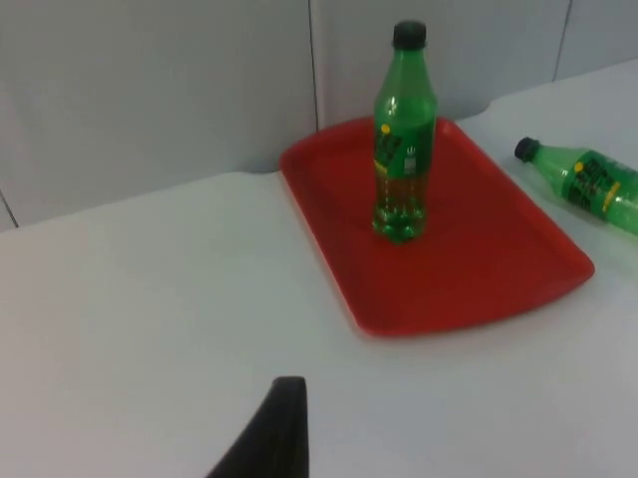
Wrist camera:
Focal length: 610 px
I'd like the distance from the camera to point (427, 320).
59.7 centimetres

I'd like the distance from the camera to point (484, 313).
59.5 centimetres

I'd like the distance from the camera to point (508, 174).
78.2 centimetres

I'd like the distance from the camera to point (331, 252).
67.1 centimetres

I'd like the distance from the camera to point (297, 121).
80.5 centimetres

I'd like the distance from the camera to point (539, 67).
93.2 centimetres

